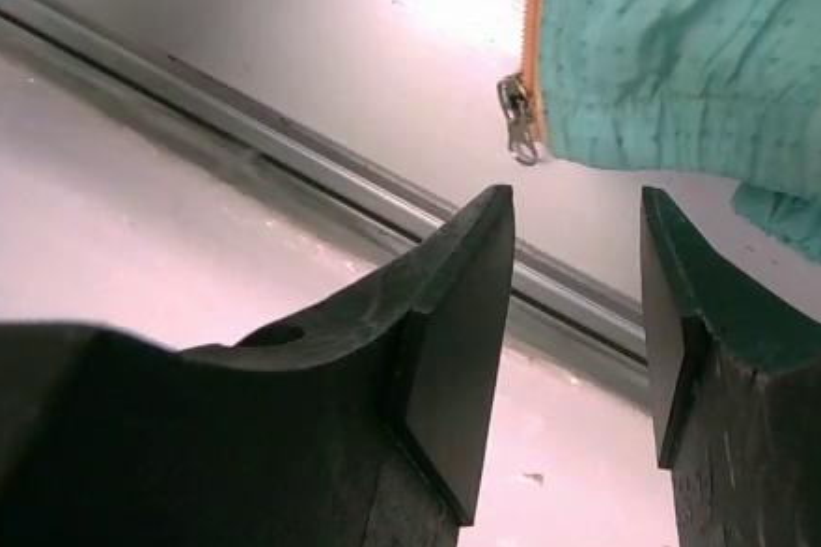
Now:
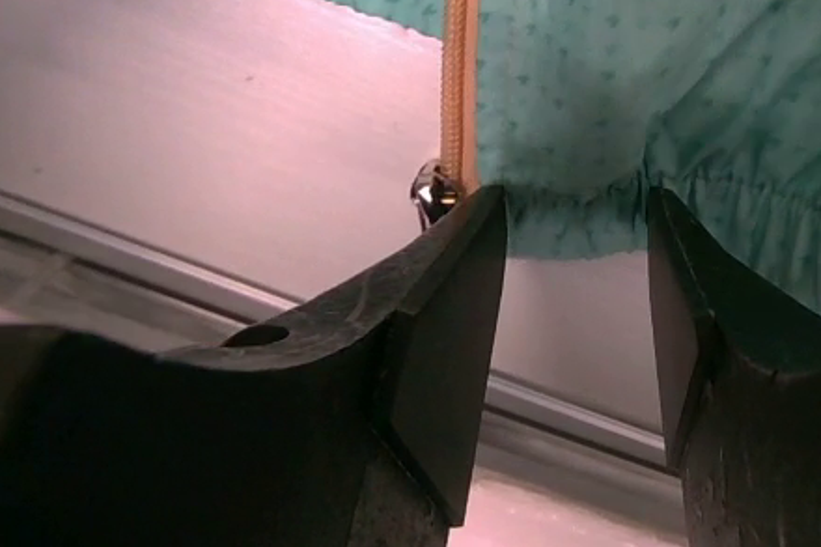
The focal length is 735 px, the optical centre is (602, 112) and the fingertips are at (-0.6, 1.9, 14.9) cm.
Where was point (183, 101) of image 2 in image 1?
[348, 14]
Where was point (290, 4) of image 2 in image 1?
out of view
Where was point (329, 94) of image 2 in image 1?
[447, 10]
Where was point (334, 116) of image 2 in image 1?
[449, 28]
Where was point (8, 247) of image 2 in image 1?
[218, 138]
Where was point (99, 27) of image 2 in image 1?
out of view
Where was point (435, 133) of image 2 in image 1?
[519, 43]
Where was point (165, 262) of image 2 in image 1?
[322, 161]
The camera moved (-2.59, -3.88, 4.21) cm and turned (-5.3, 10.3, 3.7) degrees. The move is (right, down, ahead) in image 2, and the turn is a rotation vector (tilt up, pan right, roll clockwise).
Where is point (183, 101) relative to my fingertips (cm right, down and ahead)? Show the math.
Match in image 1: (348, 14)
Lens distortion: small
Without the rotation = (348, 14) rotated by (5.3, -10.3, -3.7) degrees = (174, -45)
Parallax in y = -45 − 101 = -146 px
Pixels from centre = -45 − 112 = -157 px
Depth = (focal length × move down − pixels from centre × move ahead) ÷ parallax = (735 × (-3.88) − (-157) × 4.21) ÷ (-146) = (-2851.8 − (-660.97)) ÷ (-146) = -2190.83 ÷ (-146) = 15.0 cm
Right of the camera = (x − centre x) × depth ÷ focal length = (183 − 602) × 15.0 ÷ 735 = -8.6 cm
Down from the camera = (y − centre y) × depth ÷ focal length = (101 − 112) × 15.0 ÷ 735 = -0.2 cm
From the fingertips = (right, down, depth) − fingertips = (-8.6, -0.2, 15.0) − (-0.6, 1.9, 14.9) = (-8.0, -2.1, 0.1) cm
Is that point where the fingertips would close? no
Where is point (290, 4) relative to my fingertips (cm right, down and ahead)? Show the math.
Match in image 1: out of view, so can't triangulate
Estimated depth ≈ 13.9 cm
Right of the camera = (x − centre x) × depth ÷ focal length = (290 − 602) × 13.9 ÷ 735 = -5.9 cm
Down from the camera = (y − centre y) × depth ÷ focal length = (4 − 112) × 13.9 ÷ 735 = -2.0 cm
From the fingertips = (right, down, depth) − fingertips = (-5.9, -2.0, 13.9) − (-0.6, 1.9, 14.9) = (-5.3, -3.9, -1.0) cm
Is that point where the fingertips would close? no
